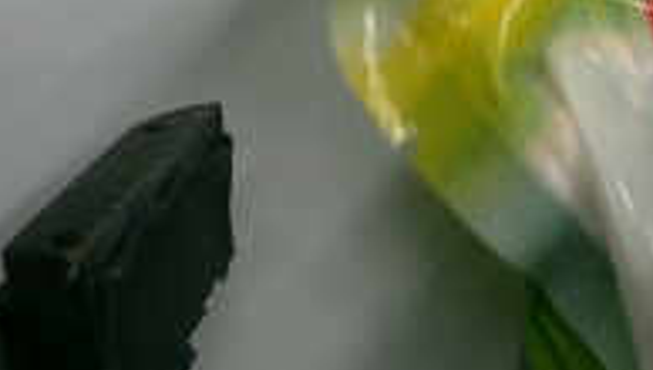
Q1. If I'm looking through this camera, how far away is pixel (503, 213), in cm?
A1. 9.7 centimetres

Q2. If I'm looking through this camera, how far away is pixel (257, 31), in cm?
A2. 13.2 centimetres

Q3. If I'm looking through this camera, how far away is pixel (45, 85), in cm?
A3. 12.1 centimetres

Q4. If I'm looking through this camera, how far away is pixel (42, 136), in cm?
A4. 11.8 centimetres

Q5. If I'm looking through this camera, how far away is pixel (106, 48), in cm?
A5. 12.5 centimetres

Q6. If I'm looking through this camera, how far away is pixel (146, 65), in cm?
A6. 12.5 centimetres

